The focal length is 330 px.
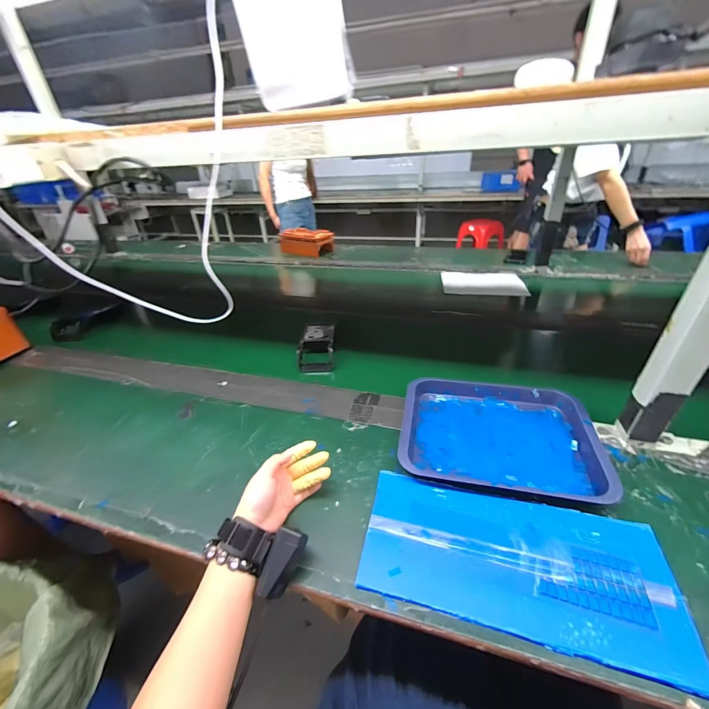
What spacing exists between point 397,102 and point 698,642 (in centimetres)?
64.1

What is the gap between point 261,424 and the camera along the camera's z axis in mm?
590

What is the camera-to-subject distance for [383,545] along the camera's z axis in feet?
1.314

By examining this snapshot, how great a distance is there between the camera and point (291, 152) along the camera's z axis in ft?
1.474

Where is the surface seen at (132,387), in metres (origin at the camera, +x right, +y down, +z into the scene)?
(-0.482, 0.073, 0.707)

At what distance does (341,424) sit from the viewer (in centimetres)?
57.6

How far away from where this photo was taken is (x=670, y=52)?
3.861 ft

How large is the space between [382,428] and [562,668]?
0.338 m

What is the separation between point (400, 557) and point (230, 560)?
0.635 ft

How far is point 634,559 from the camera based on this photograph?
36.6 centimetres

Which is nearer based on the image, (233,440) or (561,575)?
(561,575)

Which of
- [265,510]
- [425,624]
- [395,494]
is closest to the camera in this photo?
[425,624]

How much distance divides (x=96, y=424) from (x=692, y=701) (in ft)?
2.886

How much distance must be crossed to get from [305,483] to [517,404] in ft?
1.316

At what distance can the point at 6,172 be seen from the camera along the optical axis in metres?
0.503

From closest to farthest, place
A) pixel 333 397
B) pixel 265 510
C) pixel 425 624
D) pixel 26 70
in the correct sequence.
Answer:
pixel 425 624 < pixel 265 510 < pixel 333 397 < pixel 26 70

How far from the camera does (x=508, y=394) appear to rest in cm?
58.4

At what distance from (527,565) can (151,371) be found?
0.794 m

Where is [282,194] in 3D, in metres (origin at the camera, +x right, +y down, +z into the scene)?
(-0.529, -1.183, 2.406)

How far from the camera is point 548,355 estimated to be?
1759mm

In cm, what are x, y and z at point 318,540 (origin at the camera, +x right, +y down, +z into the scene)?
(-4.5, 23.6, 41.4)

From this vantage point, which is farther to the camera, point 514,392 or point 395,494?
point 514,392

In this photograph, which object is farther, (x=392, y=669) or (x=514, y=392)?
(x=514, y=392)
